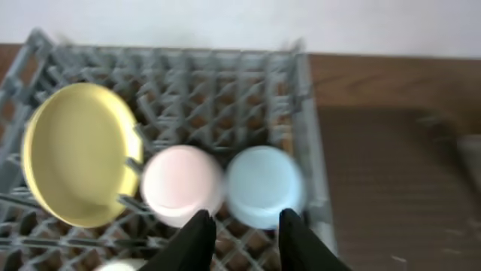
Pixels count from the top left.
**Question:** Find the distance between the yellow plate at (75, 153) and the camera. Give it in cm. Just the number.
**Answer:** 31.2

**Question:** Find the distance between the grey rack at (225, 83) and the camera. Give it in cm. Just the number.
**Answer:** 50.7

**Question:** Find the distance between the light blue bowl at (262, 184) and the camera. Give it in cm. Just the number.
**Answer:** 32.3

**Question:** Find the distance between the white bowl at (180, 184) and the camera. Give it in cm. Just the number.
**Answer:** 32.2

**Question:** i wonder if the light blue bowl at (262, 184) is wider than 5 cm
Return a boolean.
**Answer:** true

